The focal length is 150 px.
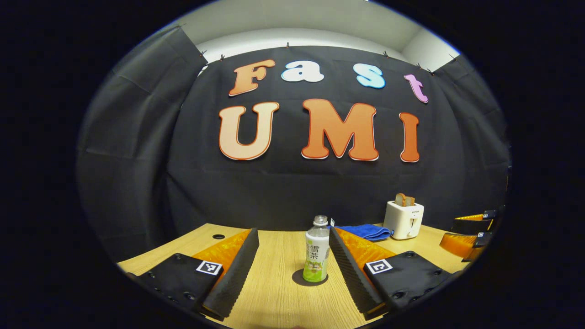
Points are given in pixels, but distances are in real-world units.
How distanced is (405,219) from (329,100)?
2.106 ft

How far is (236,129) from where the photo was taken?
0.601m

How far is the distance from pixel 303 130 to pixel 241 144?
268mm

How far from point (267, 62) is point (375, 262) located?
991 mm

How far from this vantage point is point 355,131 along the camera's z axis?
0.554m

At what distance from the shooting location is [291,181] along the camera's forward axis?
567 millimetres

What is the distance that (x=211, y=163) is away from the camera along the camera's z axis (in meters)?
0.590

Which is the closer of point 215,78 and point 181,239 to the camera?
point 181,239

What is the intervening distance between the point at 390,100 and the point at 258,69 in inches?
29.51

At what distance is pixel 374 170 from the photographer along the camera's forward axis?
56.1 centimetres

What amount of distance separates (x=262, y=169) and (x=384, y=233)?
0.569 m

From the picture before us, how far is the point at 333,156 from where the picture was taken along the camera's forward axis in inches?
22.00

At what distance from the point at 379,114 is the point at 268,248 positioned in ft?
2.573

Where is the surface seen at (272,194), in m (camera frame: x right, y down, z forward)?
(-0.081, 0.126, 0.572)

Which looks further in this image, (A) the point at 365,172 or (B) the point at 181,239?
(A) the point at 365,172

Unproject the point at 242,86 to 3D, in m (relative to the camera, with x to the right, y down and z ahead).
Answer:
(-0.268, -0.494, 0.639)

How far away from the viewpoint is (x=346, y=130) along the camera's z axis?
0.557 meters

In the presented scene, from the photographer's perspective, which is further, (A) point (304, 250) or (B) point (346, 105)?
(B) point (346, 105)

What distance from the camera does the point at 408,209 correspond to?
1.248ft

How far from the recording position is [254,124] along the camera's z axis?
0.599 m

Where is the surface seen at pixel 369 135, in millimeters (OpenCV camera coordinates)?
(329, -152, 552)
